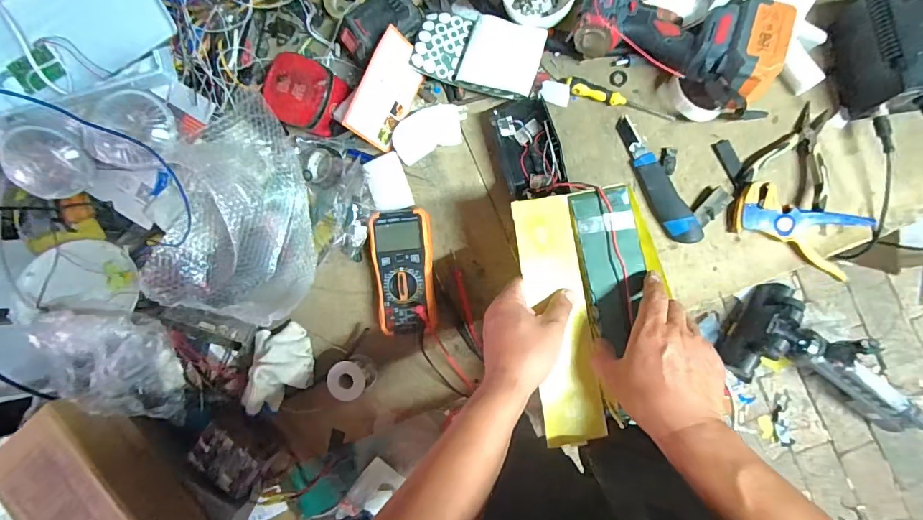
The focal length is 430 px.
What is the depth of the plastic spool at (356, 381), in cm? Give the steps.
Edge pixels: (332, 396), (370, 358)
Physical size across the view ≈ 7.7 cm
Size in pixels = √((370 − 332)² + (396 − 358)²) = 54 px
Depth = focal length × physical size ÷ size in pixels = 430 × 7.7 ÷ 54 = 61.3 cm
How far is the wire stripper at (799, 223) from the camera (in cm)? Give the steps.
Edge pixels: (734, 220), (845, 274)
Physical size across the view ≈ 16.6 cm
Size in pixels = √((845 − 734)² + (274 − 220)²) = 123 px
Depth = focal length × physical size ÷ size in pixels = 430 × 16.6 ÷ 123 = 58.0 cm
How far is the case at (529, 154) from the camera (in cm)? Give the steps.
Edge pixels: (519, 99), (539, 196)
Physical size across the view ≈ 14.1 cm
Size in pixels = √((539 − 519)² + (196 − 99)²) = 99 px
Depth = focal length × physical size ÷ size in pixels = 430 × 14.1 ÷ 99 = 61.2 cm
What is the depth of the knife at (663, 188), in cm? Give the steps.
Edge pixels: (617, 121), (694, 243)
Physical size across the view ≈ 20.2 cm
Size in pixels = √((694 − 617)² + (243 − 121)²) = 144 px
Depth = focal length × physical size ÷ size in pixels = 430 × 20.2 ÷ 144 = 60.3 cm
